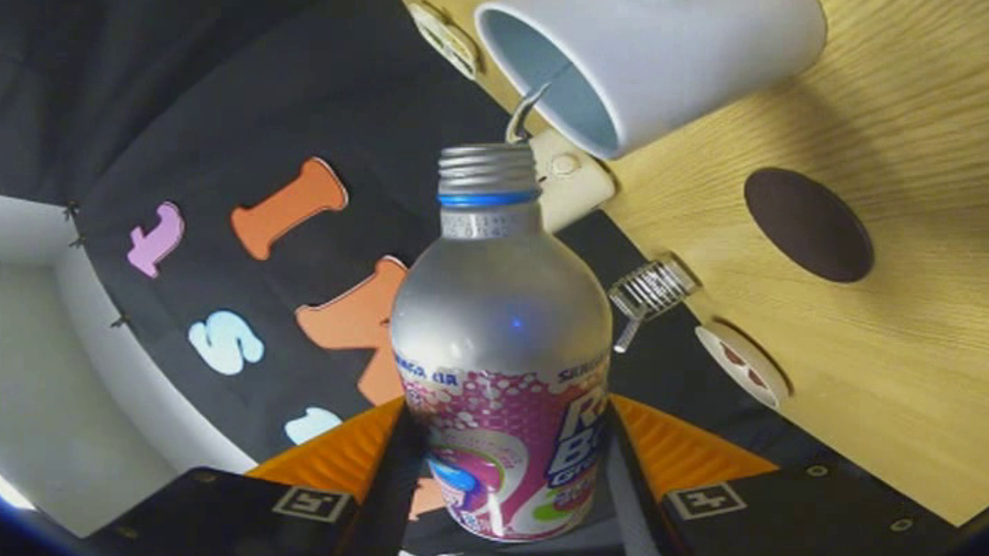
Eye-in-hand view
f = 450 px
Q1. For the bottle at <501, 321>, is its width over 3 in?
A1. no

